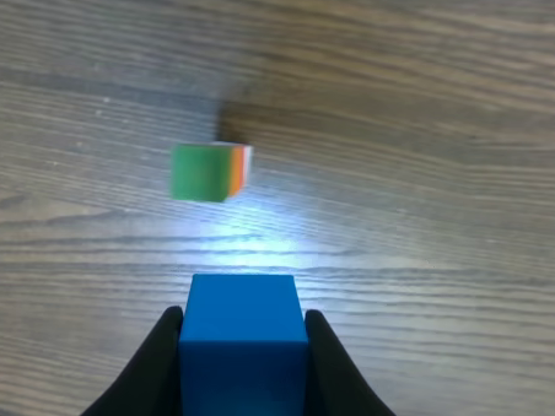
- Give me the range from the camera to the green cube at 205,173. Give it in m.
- 0.183 m
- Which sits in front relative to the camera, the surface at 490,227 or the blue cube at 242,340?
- The blue cube at 242,340
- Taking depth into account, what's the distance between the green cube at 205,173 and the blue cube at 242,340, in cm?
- 11.5 cm
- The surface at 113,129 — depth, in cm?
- 28.1 cm
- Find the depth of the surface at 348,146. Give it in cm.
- 28.3 cm
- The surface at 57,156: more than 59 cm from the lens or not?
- Nope
